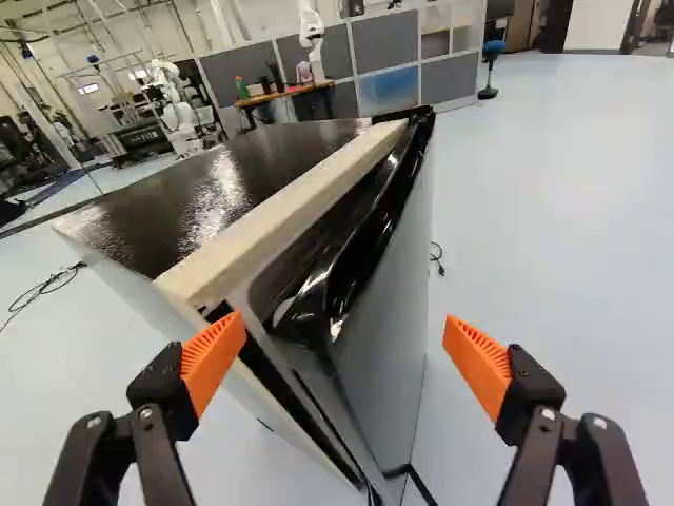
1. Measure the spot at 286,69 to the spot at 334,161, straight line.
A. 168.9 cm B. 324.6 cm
B
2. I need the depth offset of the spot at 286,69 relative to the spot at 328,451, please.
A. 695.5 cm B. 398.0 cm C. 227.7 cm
C
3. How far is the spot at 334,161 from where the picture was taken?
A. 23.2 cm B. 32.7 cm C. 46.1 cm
B
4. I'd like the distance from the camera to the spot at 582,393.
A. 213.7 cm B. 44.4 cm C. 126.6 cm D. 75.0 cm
D
